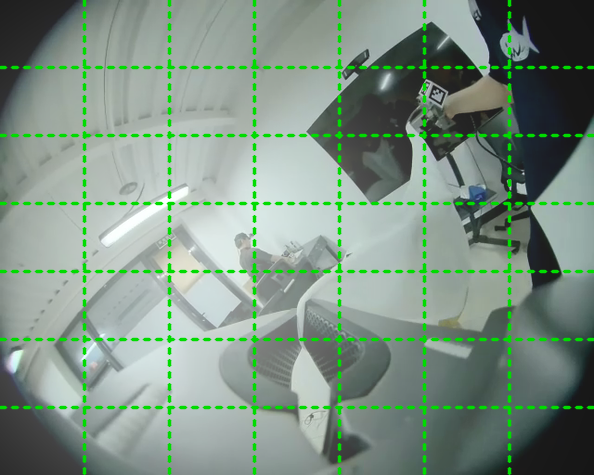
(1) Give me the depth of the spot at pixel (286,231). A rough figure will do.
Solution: 7 feet
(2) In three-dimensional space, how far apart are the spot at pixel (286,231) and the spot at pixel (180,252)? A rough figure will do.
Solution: 7 feet
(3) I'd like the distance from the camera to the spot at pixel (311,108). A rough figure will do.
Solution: 4 feet
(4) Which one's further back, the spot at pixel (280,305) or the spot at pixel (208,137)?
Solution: the spot at pixel (208,137)
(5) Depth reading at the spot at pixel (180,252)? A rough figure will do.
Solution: 7 feet
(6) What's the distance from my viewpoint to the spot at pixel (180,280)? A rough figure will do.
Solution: 6 feet
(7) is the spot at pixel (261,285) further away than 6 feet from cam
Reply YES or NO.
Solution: NO
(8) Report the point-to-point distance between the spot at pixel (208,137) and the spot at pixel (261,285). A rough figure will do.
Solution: 7 feet
